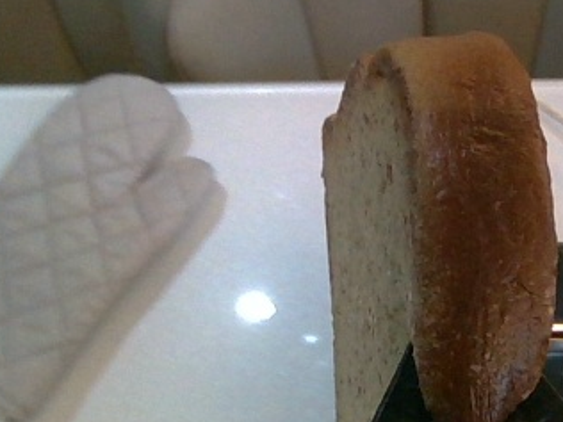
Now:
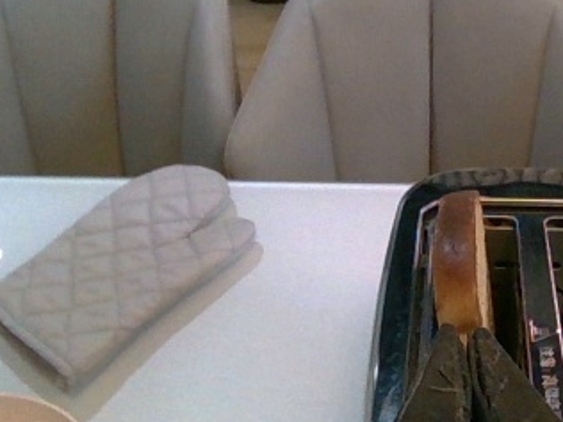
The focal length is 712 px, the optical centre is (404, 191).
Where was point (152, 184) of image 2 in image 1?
[82, 112]
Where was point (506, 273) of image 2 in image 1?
hidden
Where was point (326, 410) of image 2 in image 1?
out of view
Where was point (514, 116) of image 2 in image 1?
out of view
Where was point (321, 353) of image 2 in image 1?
[301, 348]
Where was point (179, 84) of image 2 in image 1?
out of view
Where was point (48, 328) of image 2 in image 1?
out of view
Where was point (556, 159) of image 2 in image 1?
out of view
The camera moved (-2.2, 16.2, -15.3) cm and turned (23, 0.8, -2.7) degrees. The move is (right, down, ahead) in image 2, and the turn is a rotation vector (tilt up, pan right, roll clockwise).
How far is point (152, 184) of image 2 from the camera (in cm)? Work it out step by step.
In image 1: (82, 112)
Lens distortion: small
Corrected for the turn = (82, 112) rotated by (-23, -0.8, 2.7) degrees = (56, 388)
Parallax in y = 388 − 184 = 204 px
Pixels from centre = 388 − 191 = 197 px
Depth = (focal length × move down − pixels from centre × move ahead) / parallax = (712 × 16.2 − 197 × (-15.3)) / 204 = (11534.4 − (-3014.1)) / 204 = 14548.5 / 204 = 71.3 cm
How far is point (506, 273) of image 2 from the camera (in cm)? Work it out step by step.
In image 1: hidden, so can't triangulate
Depth by eye ≈ 40.7 cm
